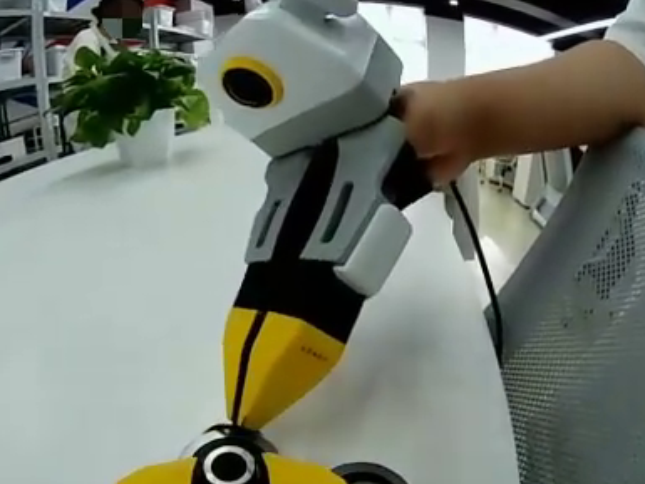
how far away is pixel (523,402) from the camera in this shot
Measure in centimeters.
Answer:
It's 18.5 cm away.
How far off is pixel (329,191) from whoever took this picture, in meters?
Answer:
It's about 0.145 m away.
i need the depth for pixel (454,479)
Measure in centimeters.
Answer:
12.7 cm or so.
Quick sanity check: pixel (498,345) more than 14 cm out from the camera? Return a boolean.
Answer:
true
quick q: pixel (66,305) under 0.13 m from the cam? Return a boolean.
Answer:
false
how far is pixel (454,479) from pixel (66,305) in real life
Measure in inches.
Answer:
Roughly 11.1 in in a straight line.
